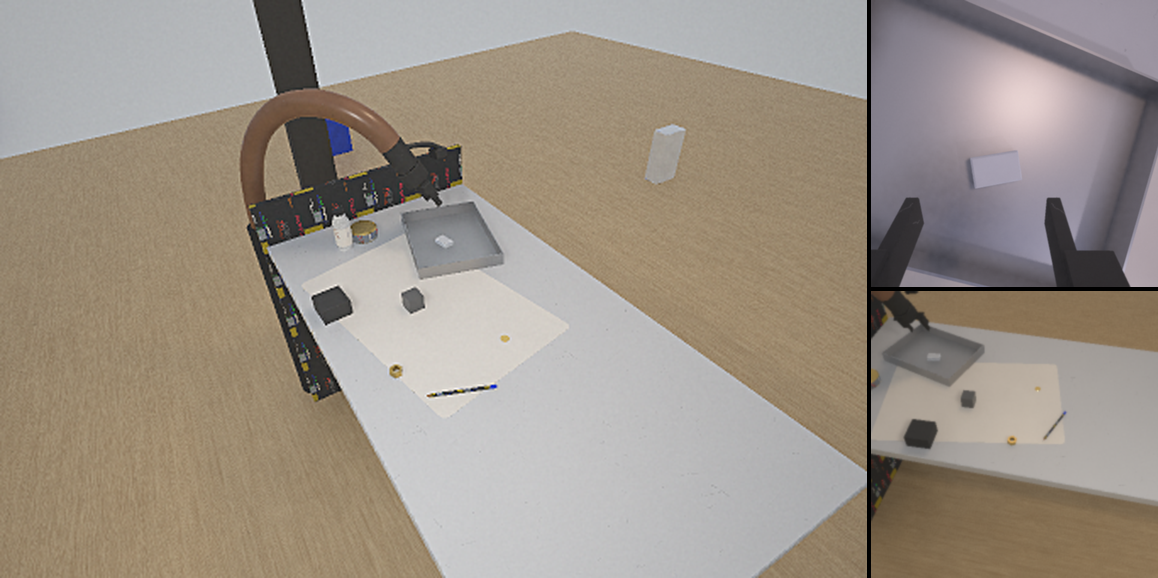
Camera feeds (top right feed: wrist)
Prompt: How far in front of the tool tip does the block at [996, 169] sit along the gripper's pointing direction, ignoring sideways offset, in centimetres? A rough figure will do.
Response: 11

